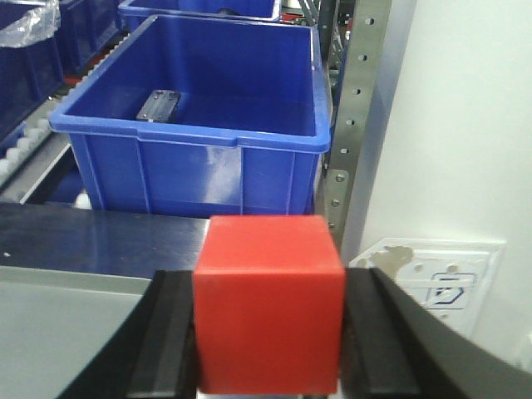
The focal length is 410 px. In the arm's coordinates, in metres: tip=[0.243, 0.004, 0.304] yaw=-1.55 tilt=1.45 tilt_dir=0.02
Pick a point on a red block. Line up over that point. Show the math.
Red block: pixel (270, 282)
Spot straight below the gripper: (265, 289)
Gap right in the image ≈ 0.000 m
Gap up in the image ≈ -0.022 m
Image right, in the arm's axes = (cos(yaw), sin(yaw)) = (cos(-1.55), sin(-1.55)) = (0.021, -1.000)
Image up, in the arm's axes = (-sin(yaw), cos(yaw)) = (1.000, 0.021)
Move = gap right × image right + gap up × image up = 0.000 × (0.021, -1.000) + (-0.022) × (1.000, 0.021) = (-0.022, 0.000) m
New position = tip + move = (0.243, 0.004) + (-0.022, 0.000) = (0.221, 0.004) m
Distance to move = √((-0.022)² + 0.000²) = 0.022 m
Lined up before moving (within 0.02 m)? 0.022 ≥ 0.02, so no
